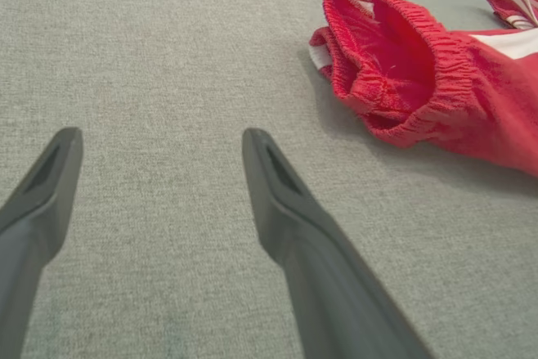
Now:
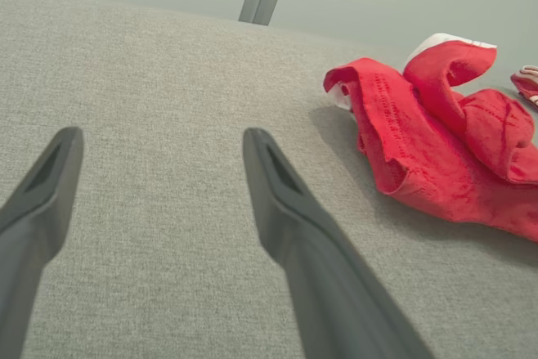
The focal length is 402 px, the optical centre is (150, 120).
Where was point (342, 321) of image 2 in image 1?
on the gripper
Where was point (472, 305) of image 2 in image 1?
[471, 288]
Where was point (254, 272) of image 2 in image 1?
[215, 290]
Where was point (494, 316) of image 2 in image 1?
[495, 298]
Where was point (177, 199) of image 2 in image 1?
[111, 200]
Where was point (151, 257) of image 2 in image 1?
[77, 291]
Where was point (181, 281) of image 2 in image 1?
[119, 321]
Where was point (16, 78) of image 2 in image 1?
out of view
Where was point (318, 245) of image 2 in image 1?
on the gripper
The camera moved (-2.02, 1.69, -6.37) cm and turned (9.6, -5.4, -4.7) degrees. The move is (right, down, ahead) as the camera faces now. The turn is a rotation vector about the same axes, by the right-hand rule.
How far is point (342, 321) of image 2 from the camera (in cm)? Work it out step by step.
Match in image 1: it moves with the camera, so can't triangulate
Estimated depth ≈ 6.4 cm
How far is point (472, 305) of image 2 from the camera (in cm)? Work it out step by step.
Match in image 1: (471, 288)
Lens distortion: too large to triangulate
Estimated depth ≈ 21.4 cm
